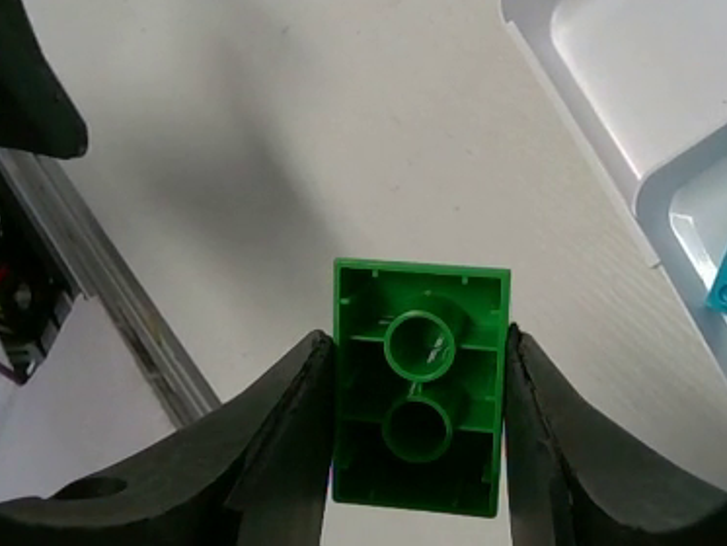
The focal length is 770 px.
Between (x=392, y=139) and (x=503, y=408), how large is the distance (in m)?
0.28

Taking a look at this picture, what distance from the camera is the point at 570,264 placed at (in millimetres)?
329

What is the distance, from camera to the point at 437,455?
135 mm

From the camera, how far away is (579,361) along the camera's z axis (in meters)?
0.33

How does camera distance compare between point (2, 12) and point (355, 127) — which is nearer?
point (2, 12)

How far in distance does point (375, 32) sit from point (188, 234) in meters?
0.19

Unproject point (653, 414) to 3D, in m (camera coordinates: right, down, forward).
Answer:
(0.119, 0.058, 0.303)

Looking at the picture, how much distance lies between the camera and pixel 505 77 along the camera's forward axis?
1.154 feet

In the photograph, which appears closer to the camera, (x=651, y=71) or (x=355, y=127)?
(x=651, y=71)

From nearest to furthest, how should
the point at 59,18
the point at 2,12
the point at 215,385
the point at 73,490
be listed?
the point at 73,490
the point at 2,12
the point at 215,385
the point at 59,18

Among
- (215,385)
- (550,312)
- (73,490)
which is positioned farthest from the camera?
(215,385)

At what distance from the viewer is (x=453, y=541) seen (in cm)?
36.9

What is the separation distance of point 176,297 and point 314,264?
128mm

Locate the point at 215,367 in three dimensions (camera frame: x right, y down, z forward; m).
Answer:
(-0.091, 0.059, 0.489)

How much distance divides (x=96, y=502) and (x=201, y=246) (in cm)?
43.6

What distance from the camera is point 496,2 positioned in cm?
35.6

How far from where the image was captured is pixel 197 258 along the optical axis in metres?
0.50

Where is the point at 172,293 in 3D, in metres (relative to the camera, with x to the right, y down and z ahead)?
(-0.124, 0.013, 0.519)

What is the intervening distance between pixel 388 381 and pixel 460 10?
27.5 cm

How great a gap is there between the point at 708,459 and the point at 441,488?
192 mm

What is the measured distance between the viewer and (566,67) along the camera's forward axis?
0.33 metres

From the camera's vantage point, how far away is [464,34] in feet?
1.21
